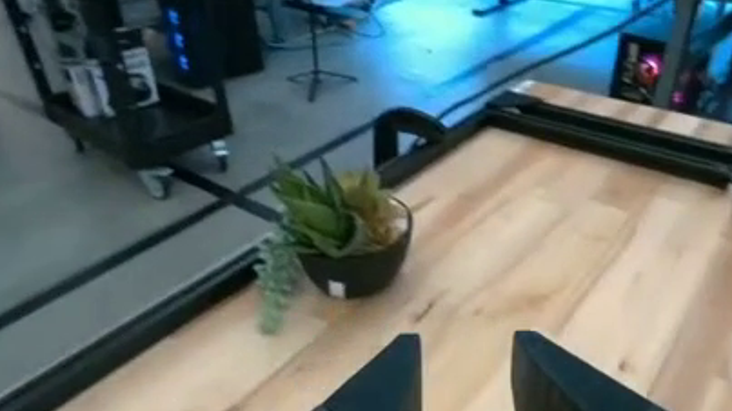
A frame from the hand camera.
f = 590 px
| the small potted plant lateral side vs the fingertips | left |
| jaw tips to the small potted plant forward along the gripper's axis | 32.2 centimeters |
